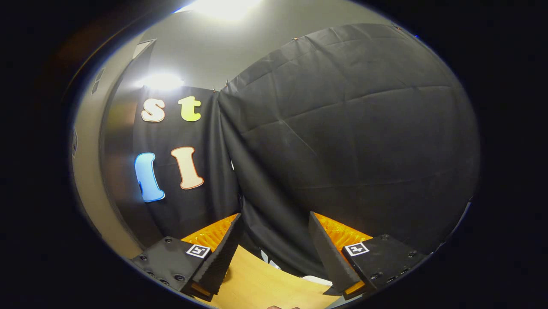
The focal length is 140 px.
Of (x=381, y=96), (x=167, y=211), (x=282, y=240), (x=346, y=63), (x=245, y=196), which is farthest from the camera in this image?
(x=245, y=196)

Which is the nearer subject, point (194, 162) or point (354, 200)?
point (354, 200)

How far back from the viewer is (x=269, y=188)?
77.1 cm

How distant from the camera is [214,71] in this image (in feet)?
5.950

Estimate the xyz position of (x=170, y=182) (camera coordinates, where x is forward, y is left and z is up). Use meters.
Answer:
(0.629, 0.626, -0.185)

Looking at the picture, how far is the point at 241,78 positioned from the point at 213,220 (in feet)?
3.969

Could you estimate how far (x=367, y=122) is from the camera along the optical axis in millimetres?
393

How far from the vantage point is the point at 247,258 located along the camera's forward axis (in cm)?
49.7

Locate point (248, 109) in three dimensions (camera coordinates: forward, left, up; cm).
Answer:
(82.4, 16.1, 32.6)

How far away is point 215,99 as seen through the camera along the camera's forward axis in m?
1.129

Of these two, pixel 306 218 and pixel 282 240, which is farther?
pixel 282 240

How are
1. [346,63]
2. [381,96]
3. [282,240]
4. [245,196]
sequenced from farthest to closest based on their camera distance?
[245,196] > [282,240] > [346,63] > [381,96]

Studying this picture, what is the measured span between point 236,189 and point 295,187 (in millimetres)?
520

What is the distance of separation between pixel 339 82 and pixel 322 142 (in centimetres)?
30.1

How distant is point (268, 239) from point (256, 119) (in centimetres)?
92.7

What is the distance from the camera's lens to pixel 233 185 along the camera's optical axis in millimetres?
964

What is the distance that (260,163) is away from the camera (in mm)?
807

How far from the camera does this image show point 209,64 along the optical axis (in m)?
1.646

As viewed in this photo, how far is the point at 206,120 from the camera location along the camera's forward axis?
102.0 cm

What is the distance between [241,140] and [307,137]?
0.498m

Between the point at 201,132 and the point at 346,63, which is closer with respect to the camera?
the point at 346,63

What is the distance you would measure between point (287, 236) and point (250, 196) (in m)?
0.398

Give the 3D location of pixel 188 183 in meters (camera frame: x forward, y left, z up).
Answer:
(0.737, 0.556, -0.207)
